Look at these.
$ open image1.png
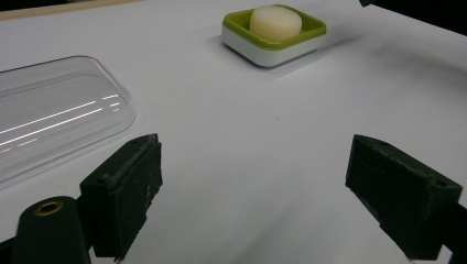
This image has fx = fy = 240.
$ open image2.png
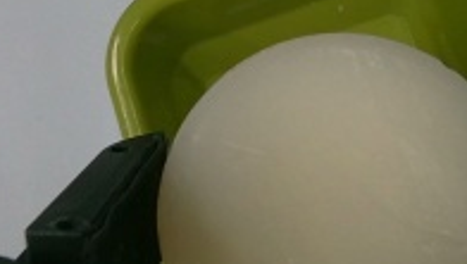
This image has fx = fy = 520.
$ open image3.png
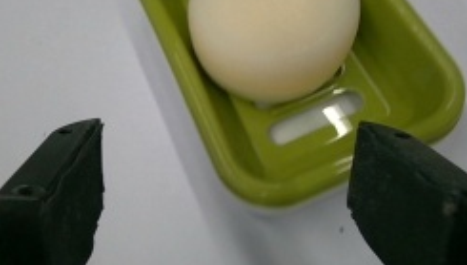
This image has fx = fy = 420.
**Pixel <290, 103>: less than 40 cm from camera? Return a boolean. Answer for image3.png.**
True

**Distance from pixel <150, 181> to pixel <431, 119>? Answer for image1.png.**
About 32.6 cm.

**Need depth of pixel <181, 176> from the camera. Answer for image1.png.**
Pixel <181, 176> sits about 18.4 cm away.

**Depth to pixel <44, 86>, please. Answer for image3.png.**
It's 19.9 cm away.

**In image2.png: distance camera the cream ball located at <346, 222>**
The depth is 7.4 cm.

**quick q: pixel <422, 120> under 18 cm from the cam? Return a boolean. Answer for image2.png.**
True

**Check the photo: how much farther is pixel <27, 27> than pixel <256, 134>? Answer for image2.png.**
Depth difference is 9.4 cm.

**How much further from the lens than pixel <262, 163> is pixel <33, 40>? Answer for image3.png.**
It's 3.6 cm deeper.

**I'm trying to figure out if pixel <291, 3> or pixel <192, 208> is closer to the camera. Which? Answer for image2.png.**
Pixel <192, 208> sits closer.

